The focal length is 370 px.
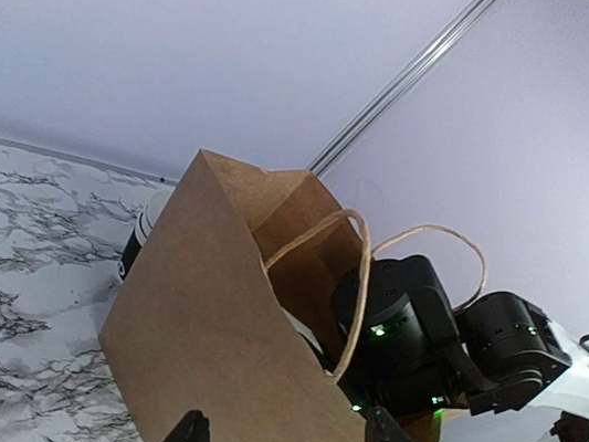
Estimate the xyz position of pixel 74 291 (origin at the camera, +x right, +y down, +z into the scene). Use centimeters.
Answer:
(-28.7, 9.0, 42.4)

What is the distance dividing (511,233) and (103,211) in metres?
0.73

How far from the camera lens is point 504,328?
226 millimetres

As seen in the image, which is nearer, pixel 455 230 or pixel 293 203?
pixel 293 203

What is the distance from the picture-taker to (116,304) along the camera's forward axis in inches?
14.40

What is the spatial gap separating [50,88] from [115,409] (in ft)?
1.60

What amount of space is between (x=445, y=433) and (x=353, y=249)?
56.3 cm

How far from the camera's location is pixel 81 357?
1.214ft

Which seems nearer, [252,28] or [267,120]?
[252,28]

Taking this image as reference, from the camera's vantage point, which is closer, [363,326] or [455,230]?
[363,326]

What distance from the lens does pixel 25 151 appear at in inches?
19.74

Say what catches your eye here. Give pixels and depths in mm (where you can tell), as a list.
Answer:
- black white-rimmed cup [142, 234]
- bag [221, 336]: 252 mm

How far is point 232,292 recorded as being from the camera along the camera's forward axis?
0.24m

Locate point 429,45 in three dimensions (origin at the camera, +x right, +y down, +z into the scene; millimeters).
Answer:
(316, -410, 772)

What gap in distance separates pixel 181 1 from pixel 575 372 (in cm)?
65.5

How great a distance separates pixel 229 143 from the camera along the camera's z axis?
0.77 m

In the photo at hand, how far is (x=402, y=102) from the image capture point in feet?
2.73

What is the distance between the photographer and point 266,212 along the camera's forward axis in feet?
1.15
